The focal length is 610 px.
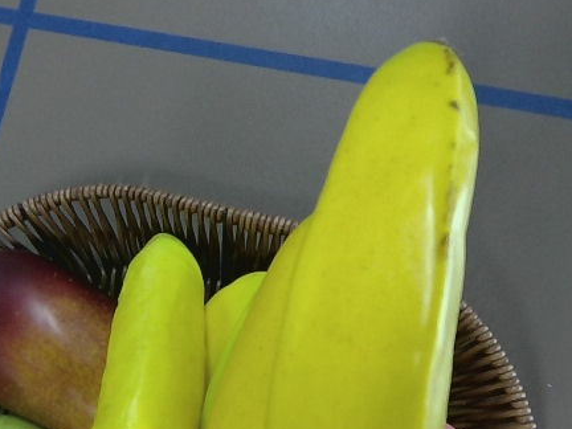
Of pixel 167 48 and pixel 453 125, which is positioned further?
pixel 167 48

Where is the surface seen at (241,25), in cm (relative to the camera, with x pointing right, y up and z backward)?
(-2.5, 10.7, -34.9)

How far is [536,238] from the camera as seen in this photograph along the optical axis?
31.1 centimetres

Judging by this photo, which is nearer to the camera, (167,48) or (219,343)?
(219,343)

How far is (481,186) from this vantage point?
0.319 m

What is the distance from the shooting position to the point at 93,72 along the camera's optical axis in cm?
35.7

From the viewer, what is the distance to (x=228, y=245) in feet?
0.982

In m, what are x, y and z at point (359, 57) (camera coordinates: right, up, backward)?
(0.041, 0.087, -0.338)

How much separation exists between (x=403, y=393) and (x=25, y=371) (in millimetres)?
197

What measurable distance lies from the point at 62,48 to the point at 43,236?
12.0 centimetres

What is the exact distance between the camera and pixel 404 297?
0.130m

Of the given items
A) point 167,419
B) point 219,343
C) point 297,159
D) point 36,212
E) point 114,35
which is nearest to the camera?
point 167,419

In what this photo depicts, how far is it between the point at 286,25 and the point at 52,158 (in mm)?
154

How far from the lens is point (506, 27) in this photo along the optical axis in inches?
13.00

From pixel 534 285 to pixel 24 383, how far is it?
0.807 feet

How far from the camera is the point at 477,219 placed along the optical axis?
317 millimetres

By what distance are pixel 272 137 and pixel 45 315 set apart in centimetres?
14.8

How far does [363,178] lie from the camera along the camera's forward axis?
146 mm

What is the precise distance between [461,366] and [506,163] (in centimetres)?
11.0

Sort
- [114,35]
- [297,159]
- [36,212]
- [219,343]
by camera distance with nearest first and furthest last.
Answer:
[219,343], [36,212], [297,159], [114,35]

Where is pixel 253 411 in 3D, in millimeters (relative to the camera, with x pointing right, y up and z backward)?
(-11, -69, -214)

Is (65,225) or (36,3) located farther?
(36,3)

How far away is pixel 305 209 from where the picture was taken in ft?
1.080
